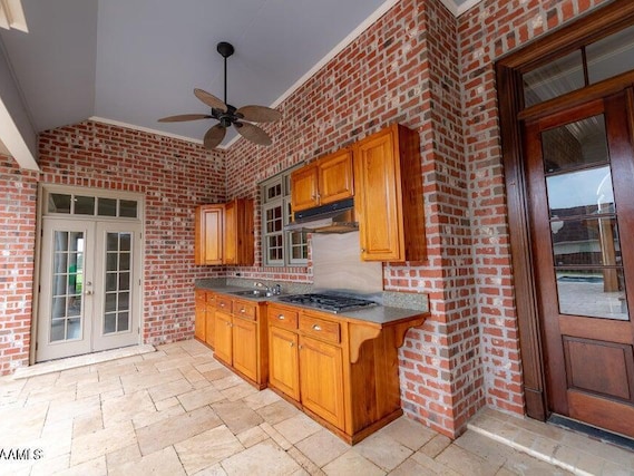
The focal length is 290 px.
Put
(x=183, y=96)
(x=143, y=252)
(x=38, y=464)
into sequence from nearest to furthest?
1. (x=38, y=464)
2. (x=183, y=96)
3. (x=143, y=252)

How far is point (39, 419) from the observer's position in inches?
98.9

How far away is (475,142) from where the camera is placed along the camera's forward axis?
2.62m

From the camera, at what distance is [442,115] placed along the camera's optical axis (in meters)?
2.51

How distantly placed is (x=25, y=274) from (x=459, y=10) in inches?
232

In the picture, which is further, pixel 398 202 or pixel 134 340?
pixel 134 340

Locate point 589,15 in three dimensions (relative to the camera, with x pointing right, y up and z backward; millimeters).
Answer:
(1862, 1526, -2123)

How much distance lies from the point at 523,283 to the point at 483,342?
0.59 meters

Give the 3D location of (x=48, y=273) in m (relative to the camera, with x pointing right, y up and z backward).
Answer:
(-3.84, -0.51, -4.00)

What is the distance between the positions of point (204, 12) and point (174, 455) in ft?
12.0

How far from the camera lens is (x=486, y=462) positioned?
1963 mm

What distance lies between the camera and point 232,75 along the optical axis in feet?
11.7

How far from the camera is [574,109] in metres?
2.28

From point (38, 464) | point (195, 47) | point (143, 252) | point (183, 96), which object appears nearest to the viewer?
point (38, 464)

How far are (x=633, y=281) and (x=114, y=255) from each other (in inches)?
232

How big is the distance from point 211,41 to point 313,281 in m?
2.81

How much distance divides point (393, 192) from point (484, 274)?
1.07 meters

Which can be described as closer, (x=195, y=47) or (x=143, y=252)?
(x=195, y=47)

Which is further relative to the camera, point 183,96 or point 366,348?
point 183,96

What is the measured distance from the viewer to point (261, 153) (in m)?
4.67

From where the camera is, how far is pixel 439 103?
2490 mm

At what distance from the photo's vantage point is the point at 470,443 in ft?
7.08

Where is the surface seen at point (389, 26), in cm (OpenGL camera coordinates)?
(65, 194, -273)
